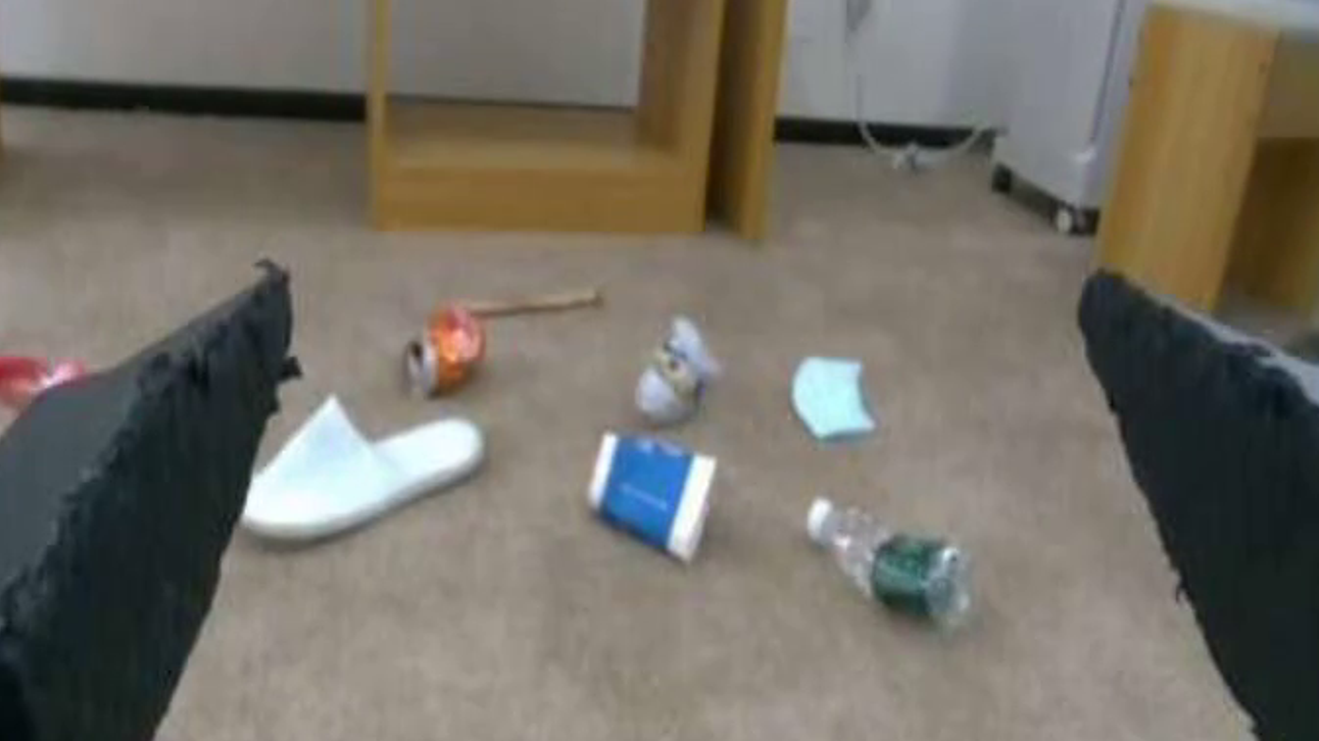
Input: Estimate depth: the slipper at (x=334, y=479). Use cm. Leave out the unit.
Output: 90.5
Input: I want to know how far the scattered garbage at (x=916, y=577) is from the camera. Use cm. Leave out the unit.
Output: 85.9
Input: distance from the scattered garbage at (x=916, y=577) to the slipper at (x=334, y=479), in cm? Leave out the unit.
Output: 55.3
